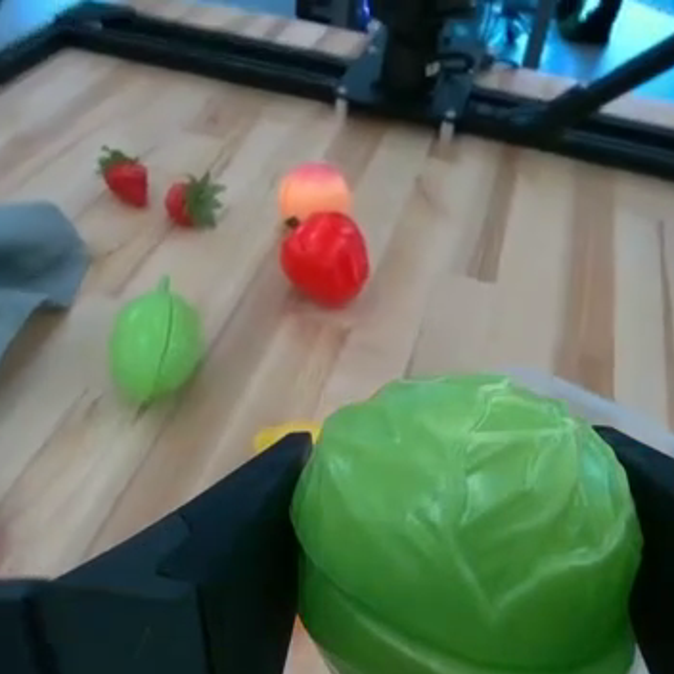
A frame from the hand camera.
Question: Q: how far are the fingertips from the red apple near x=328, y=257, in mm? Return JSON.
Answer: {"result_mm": 303}

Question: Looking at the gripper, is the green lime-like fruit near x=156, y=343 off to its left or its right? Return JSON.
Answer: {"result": "left"}

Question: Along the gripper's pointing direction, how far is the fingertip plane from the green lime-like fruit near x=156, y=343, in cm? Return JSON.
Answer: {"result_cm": 21.8}

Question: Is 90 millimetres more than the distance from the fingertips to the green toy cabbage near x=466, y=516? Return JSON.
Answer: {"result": true}

